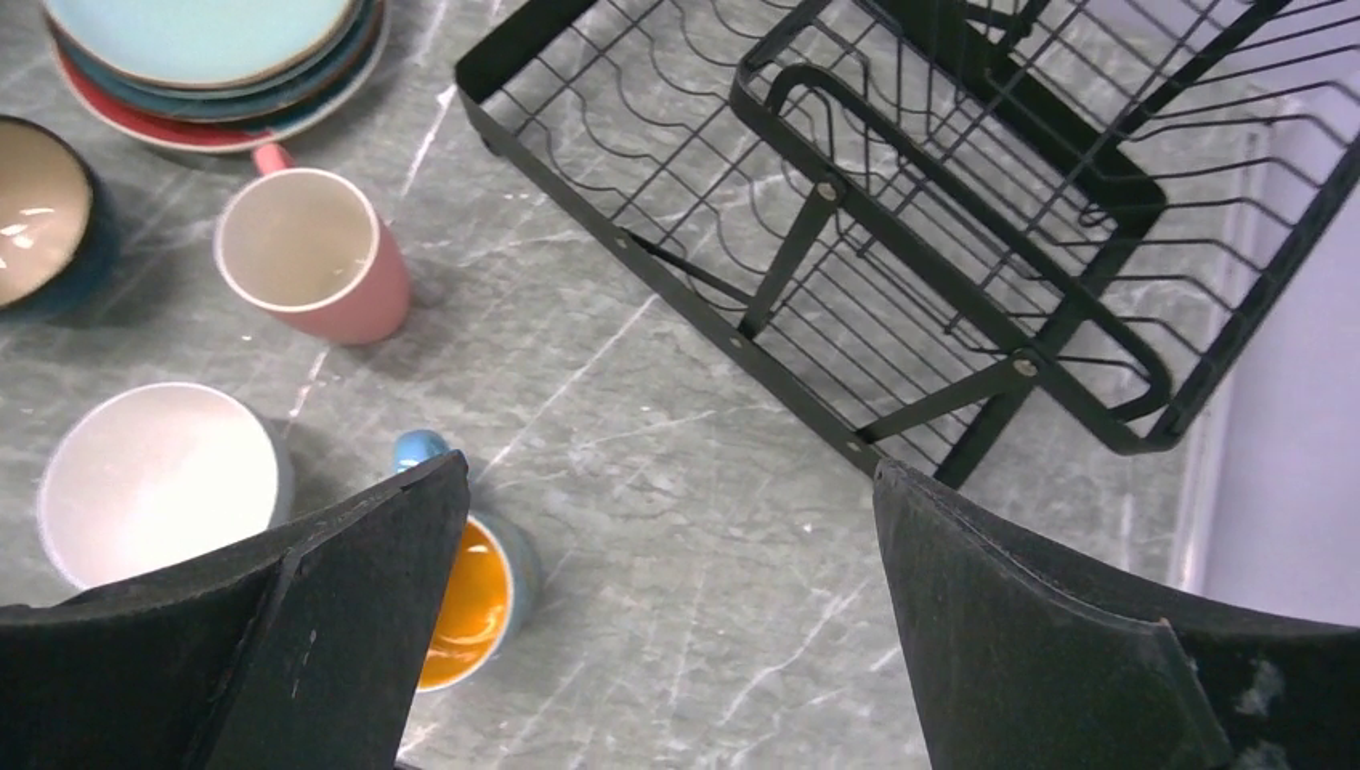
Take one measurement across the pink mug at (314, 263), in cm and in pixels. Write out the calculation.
Real size ≈ 8.2 cm
Edges: (284, 322), (354, 187)
Size in the image = √((354 - 284)² + (322 - 187)²) = 152 px
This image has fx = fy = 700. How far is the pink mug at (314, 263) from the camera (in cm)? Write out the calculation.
Depth = focal length · real size / size in the image = 700 · 8.2 / 152 = 37.8 cm
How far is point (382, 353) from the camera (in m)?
0.459
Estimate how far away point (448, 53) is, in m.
0.511
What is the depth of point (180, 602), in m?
0.070
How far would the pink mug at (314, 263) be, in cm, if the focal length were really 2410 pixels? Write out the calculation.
Depth = focal length · real size / size in the image = 2410 · 8.2 / 152 = 130.0 cm
